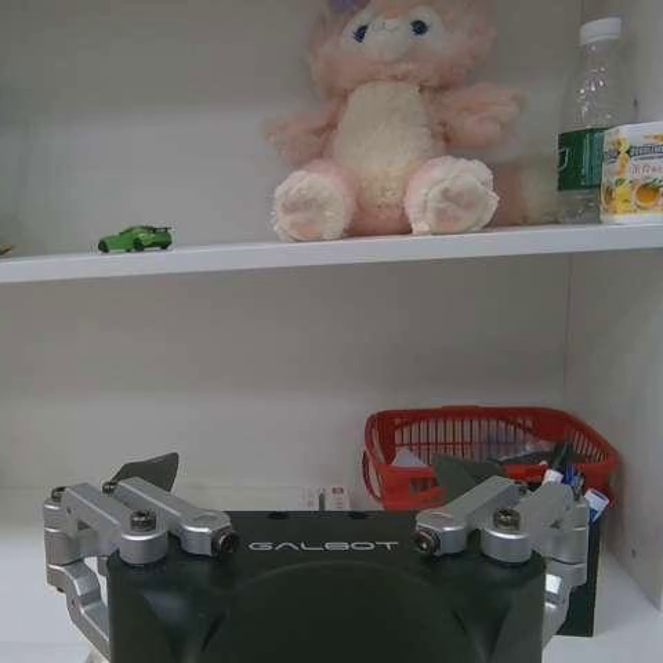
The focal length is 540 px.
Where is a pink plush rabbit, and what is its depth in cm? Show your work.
Location: (391, 61)
Edges: (290, 120), (513, 120)
Apparent size = 513 - 290 = 223 px
Physical size ~ 21.7 cm
Distance = focal length * physical size / apparent size = 540 * 21.7 / 223 = 52.5 cm
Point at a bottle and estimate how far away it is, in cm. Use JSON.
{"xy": [597, 100], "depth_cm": 49.0}
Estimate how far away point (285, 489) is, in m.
0.756
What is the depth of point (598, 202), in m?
0.499
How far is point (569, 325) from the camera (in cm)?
66.4
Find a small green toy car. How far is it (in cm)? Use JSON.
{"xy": [140, 238], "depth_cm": 52.6}
